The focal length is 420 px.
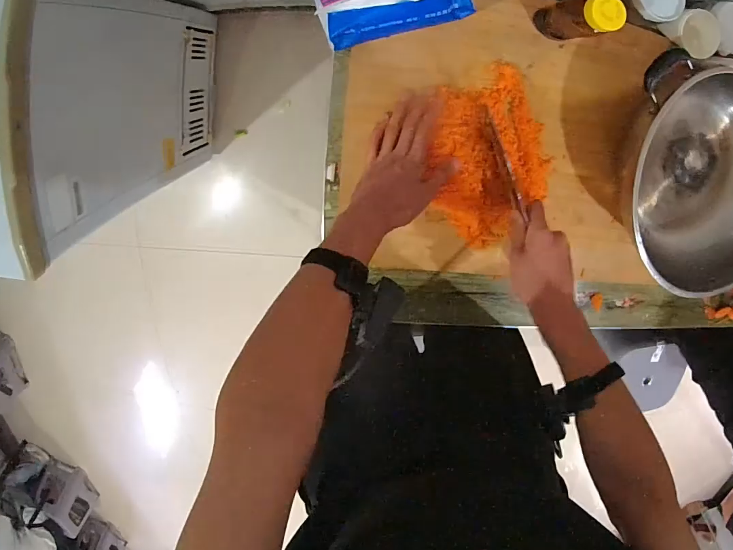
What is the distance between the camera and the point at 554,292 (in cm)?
44.6

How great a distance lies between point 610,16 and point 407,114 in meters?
0.27

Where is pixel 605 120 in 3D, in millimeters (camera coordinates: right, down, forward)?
(327, -218, 484)

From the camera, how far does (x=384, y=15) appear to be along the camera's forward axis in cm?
39.8

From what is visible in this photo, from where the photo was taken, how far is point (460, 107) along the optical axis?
1.620 ft

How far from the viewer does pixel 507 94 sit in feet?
1.54

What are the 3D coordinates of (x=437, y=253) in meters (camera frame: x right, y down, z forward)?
(0.100, -0.030, 0.585)

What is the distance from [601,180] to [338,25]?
42.0 cm

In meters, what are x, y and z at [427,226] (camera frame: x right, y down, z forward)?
(0.083, -0.066, 0.559)

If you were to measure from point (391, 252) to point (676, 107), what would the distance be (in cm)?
49.2

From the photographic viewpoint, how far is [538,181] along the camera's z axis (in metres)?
0.51

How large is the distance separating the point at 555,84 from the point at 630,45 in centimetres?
13.3

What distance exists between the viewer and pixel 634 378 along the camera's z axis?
42.27 inches

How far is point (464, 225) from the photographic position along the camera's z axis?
54.6 centimetres

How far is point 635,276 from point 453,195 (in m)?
0.37

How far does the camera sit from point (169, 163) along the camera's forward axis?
102.2cm

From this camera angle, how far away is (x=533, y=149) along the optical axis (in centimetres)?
49.0
